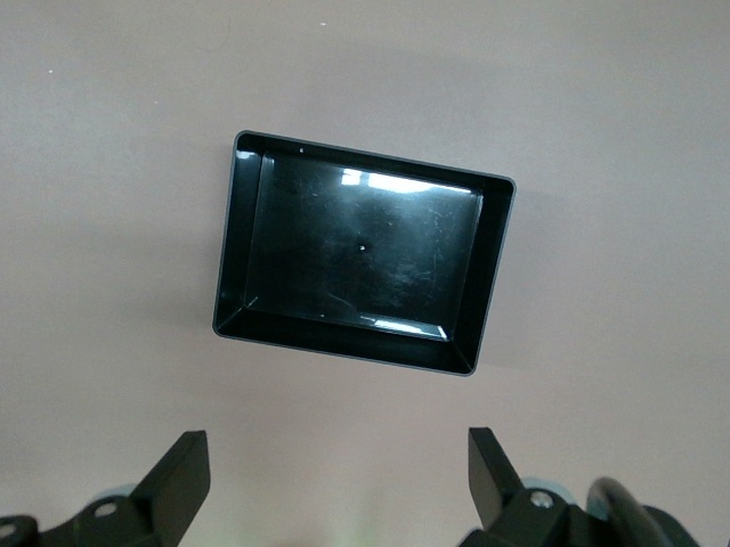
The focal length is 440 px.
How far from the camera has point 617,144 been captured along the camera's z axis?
1.923ft

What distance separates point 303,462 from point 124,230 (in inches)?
16.71

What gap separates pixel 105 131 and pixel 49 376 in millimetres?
367

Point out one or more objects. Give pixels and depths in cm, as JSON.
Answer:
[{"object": "box", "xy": [233, 245], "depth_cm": 55.3}]

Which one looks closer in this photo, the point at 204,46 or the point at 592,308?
the point at 204,46

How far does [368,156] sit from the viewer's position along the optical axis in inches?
20.09

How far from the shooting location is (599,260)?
0.61 metres

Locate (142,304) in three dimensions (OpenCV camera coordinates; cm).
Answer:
(-32.2, 4.2, 62.7)

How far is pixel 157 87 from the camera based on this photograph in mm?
577

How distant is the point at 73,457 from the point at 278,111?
0.60 m

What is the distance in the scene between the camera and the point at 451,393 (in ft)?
2.12

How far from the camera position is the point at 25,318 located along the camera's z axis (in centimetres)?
63.0

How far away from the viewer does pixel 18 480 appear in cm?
67.1

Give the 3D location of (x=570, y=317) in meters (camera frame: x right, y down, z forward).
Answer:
(0.289, 0.060, 0.626)

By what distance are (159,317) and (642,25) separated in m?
0.76

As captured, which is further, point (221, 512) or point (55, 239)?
point (221, 512)

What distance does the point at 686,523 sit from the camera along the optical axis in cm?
67.8

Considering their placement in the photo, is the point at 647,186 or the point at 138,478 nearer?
the point at 647,186
